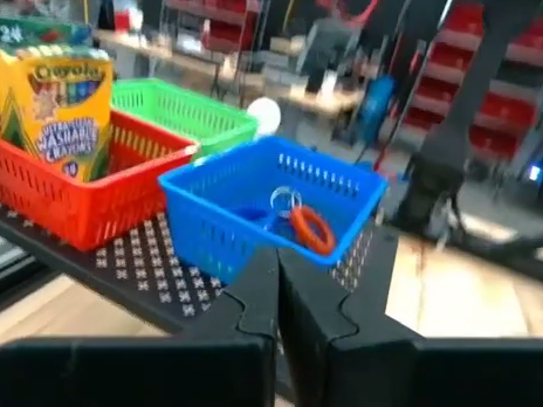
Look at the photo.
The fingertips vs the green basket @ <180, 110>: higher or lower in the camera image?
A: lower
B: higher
A
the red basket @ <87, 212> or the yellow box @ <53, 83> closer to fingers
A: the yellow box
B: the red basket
B
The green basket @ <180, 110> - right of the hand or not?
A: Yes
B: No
B
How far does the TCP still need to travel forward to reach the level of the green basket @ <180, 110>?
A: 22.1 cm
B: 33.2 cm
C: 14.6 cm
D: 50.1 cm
B
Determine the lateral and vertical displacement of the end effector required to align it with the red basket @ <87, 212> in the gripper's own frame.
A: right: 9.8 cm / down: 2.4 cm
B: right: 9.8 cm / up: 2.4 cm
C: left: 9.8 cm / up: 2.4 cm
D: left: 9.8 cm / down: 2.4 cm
D
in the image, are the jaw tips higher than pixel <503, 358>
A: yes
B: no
A
